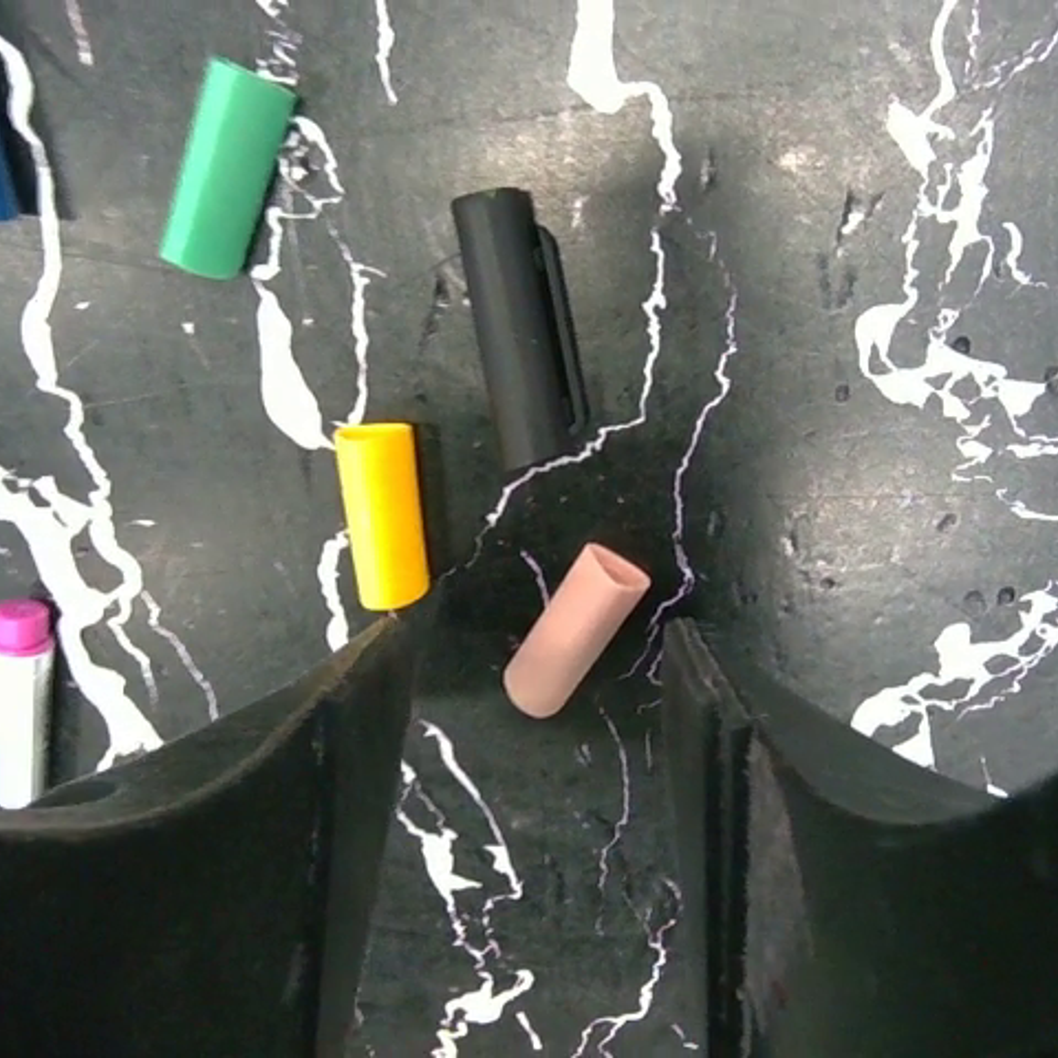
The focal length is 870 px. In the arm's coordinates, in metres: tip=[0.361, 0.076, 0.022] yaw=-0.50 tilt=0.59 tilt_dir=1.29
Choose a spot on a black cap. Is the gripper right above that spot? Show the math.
Black cap: at (516, 281)
Where the gripper would land: (537, 631)
Error right in the picture ~ -0.002 m
Error up in the picture ~ 0.058 m
Picture right, in the arm's axes = (cos(yaw), sin(yaw)) = (cos(-0.50), sin(-0.50)) = (0.878, -0.479)
Picture up, in the arm's axes = (-sin(yaw), cos(yaw)) = (0.479, 0.878)
Move = error right * picture right + error up * picture up = -0.002 * (0.878, -0.479) + 0.058 * (0.479, 0.878) = (0.026, 0.052) m
New position = tip + move = (0.361, 0.076) + (0.026, 0.052) = (0.387, 0.128) m
Distance to move = sqrt(0.026**2 + 0.052**2) = 0.058 m
Lined up (within 0.02 m)? 0.058 >= 0.02, so no
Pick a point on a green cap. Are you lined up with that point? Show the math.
Green cap: at (245, 109)
Where the gripper would land: (537, 631)
Error right in the picture ~ -0.041 m
Error up in the picture ~ 0.081 m
Picture right, in the arm's axes = (cos(yaw), sin(yaw)) = (cos(-0.50), sin(-0.50)) = (0.878, -0.479)
Picture up, in the arm's axes = (-sin(yaw), cos(yaw)) = (0.479, 0.878)
Move = error right * picture right + error up * picture up = -0.041 * (0.878, -0.479) + 0.081 * (0.479, 0.878) = (0.003, 0.091) m
New position = tip + move = (0.361, 0.076) + (0.003, 0.091) = (0.364, 0.167) m
Distance to move = sqrt(0.003**2 + 0.091**2) = 0.091 m
Lined up (within 0.02 m)? 0.091 >= 0.02, so no
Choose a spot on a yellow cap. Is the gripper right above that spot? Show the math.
Yellow cap: at (378, 472)
Where the gripper would land: (537, 631)
Error right in the picture ~ -0.026 m
Error up in the picture ~ 0.028 m
Picture right, in the arm's axes = (cos(yaw), sin(yaw)) = (cos(-0.50), sin(-0.50)) = (0.878, -0.479)
Picture up, in the arm's axes = (-sin(yaw), cos(yaw)) = (0.479, 0.878)
Move = error right * picture right + error up * picture up = -0.026 * (0.878, -0.479) + 0.028 * (0.479, 0.878) = (-0.009, 0.037) m
New position = tip + move = (0.361, 0.076) + (-0.009, 0.037) = (0.352, 0.113) m
Distance to move = sqrt((-0.009)**2 + 0.037**2) = 0.038 m
Lined up (within 0.02 m)? 0.038 >= 0.02, so no
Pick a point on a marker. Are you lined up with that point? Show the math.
Marker: at (16, 666)
Where the gripper would land: (537, 631)
Error right in the picture ~ -0.098 m
Error up in the picture ~ -0.012 m
Picture right, in the arm's axes = (cos(yaw), sin(yaw)) = (cos(-0.50), sin(-0.50)) = (0.878, -0.479)
Picture up, in the arm's axes = (-sin(yaw), cos(yaw)) = (0.479, 0.878)
Move = error right * picture right + error up * picture up = -0.098 * (0.878, -0.479) + (-0.012) * (0.479, 0.878) = (-0.092, 0.036) m
New position = tip + move = (0.361, 0.076) + (-0.092, 0.036) = (0.269, 0.112) m
Distance to move = sqrt((-0.092)**2 + 0.036**2) = 0.099 m
Lined up (within 0.02 m)? 0.099 >= 0.02, so no
